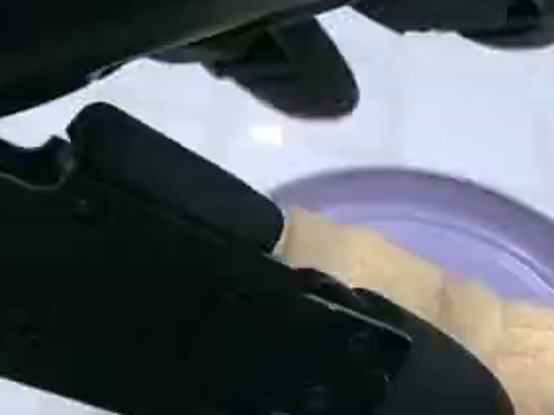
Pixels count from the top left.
1. From the camera's point of view, which is nearer: the spot at pixel [147, 104] or the spot at pixel [494, 212]? Reply in plain English.
Checking the spot at pixel [147, 104] against the spot at pixel [494, 212], the one with less depth is the spot at pixel [494, 212].
2. Using depth, how far is the spot at pixel [251, 181] from the spot at pixel [147, 104]? Round it. Reply in plain English.
The actual distance between the spot at pixel [251, 181] and the spot at pixel [147, 104] is close to 0.07 metres.
3. Say the depth of the spot at pixel [198, 98]. Round it. Reply in plain English.
The depth of the spot at pixel [198, 98] is 0.42 metres.
4. From the camera, how far is the spot at pixel [251, 181]? Round it. Reply in plain English.
The spot at pixel [251, 181] appears at a camera distance of 0.38 metres.
5. What's the range from the camera to the spot at pixel [46, 112]? Round it. Reply in plain English.
The spot at pixel [46, 112] is at a depth of 0.39 metres.
6. how about the spot at pixel [263, 171], is it farther than 0.3 metres from the camera
(Y/N)
Y
7. What's the z-distance of the spot at pixel [437, 181] from the camera? Round it. Reply in plain English.
Relative to the camera, the spot at pixel [437, 181] sits at a depth of 0.35 metres.
